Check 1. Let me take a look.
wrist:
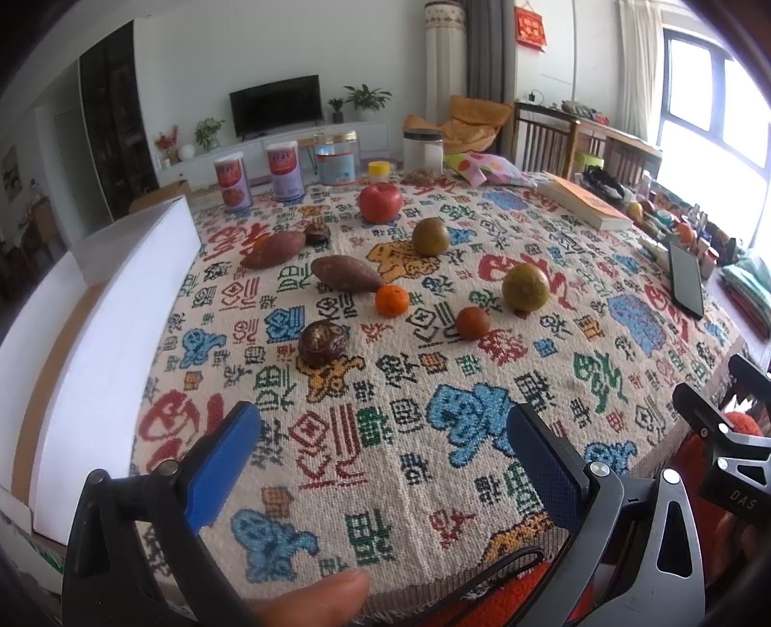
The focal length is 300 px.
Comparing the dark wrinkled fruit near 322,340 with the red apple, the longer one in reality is the red apple.
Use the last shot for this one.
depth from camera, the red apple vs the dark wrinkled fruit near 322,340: farther
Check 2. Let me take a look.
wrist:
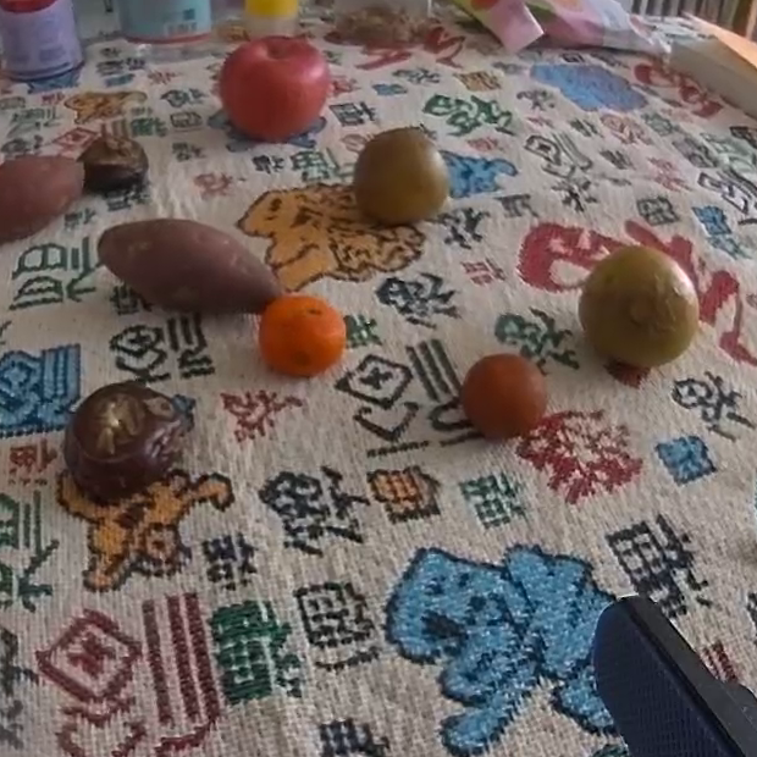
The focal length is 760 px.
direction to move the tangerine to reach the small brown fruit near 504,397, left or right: right
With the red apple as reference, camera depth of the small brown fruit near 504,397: closer.
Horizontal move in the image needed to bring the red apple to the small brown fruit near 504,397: right.
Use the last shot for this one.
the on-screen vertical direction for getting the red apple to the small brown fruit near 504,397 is down
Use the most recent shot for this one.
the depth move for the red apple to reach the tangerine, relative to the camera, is closer
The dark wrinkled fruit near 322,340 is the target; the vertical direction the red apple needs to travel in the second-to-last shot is down.
